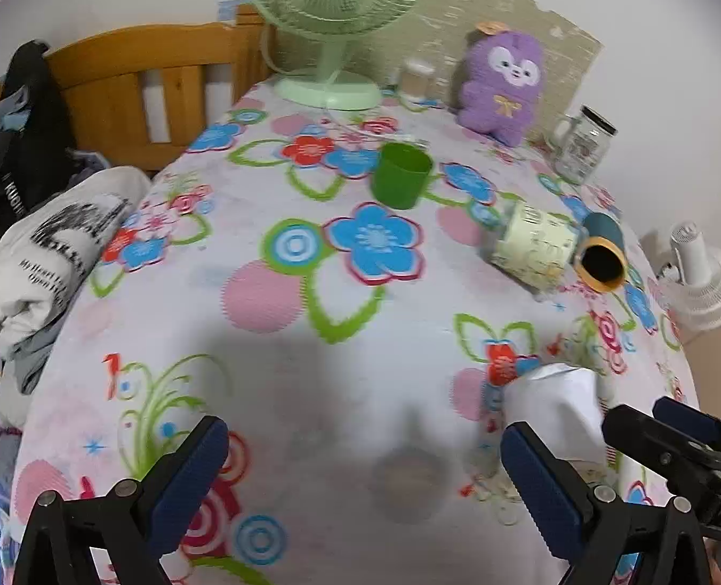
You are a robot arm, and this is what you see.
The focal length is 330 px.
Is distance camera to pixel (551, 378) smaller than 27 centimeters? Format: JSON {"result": true}
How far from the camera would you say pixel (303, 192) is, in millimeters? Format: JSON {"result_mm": 290}
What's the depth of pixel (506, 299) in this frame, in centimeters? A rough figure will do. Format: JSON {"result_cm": 26}
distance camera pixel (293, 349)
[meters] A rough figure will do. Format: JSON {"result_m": 0.20}
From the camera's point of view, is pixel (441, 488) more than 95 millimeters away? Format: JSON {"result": true}
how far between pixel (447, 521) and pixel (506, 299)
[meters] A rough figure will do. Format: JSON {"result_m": 0.19}
